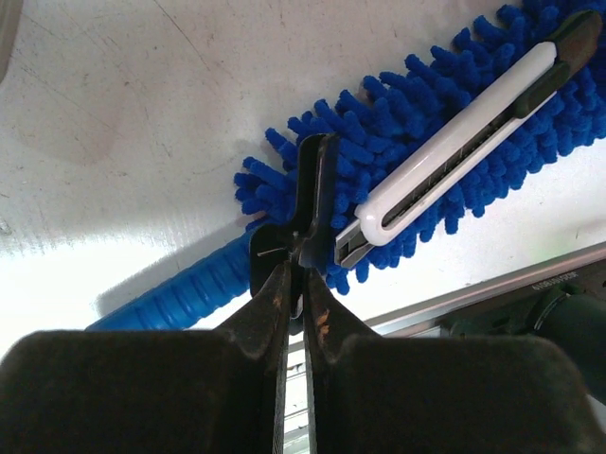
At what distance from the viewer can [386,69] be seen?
0.626 feet

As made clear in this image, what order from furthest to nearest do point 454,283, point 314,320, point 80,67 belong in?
point 454,283 → point 80,67 → point 314,320

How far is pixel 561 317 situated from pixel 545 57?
0.182 m

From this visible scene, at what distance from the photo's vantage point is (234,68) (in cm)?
16.7

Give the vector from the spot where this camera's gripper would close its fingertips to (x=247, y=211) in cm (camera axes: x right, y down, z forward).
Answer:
(-2.4, -2.6, 2.4)

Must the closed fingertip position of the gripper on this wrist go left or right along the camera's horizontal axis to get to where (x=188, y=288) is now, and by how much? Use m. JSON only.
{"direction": "left", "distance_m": 0.049}

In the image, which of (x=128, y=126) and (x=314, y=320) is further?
(x=128, y=126)

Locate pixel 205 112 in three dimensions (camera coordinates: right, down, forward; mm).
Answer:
(-43, -54, 169)

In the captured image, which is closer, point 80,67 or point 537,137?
point 80,67

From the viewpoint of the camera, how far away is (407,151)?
17.1 cm

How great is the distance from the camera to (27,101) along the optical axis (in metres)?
0.146

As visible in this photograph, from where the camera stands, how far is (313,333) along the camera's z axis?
0.279ft

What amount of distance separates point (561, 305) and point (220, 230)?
0.800ft

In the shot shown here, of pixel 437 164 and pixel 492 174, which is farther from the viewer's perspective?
pixel 492 174

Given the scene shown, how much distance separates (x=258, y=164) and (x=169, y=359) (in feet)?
0.457

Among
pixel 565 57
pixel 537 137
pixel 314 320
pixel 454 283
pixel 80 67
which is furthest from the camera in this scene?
pixel 454 283

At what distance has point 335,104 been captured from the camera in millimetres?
188

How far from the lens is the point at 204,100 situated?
0.167 meters

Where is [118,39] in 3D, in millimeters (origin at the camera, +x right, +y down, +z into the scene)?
(-74, -77, 150)

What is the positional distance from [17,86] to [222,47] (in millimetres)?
82

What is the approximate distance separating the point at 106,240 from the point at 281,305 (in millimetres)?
110

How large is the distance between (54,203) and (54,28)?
6.9cm

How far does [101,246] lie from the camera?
17.2cm

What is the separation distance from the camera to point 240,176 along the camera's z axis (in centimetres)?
17.9

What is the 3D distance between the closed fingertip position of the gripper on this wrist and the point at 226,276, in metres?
0.037

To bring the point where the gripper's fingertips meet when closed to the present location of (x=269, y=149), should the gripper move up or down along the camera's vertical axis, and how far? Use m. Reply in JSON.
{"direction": "up", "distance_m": 0.057}

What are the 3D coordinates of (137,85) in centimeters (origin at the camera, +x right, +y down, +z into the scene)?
(-6.9, -6.1, 15.7)
